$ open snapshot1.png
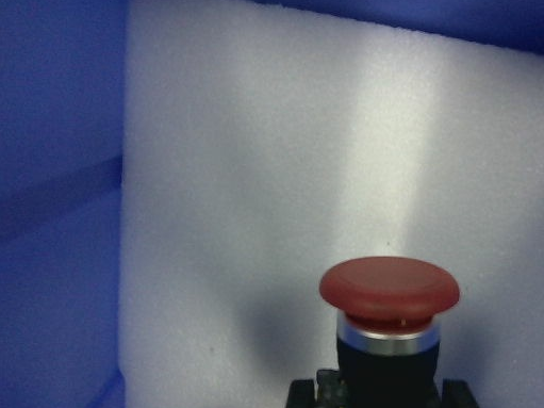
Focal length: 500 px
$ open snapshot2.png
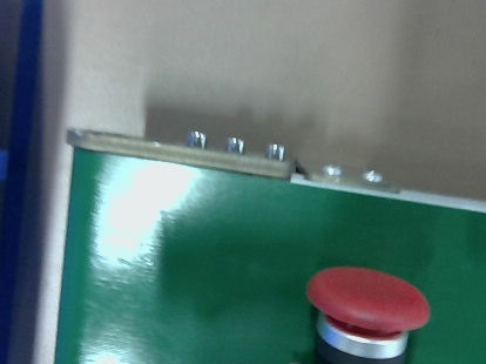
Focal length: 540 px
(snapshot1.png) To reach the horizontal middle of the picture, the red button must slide left.
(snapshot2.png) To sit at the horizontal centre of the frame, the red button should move left.
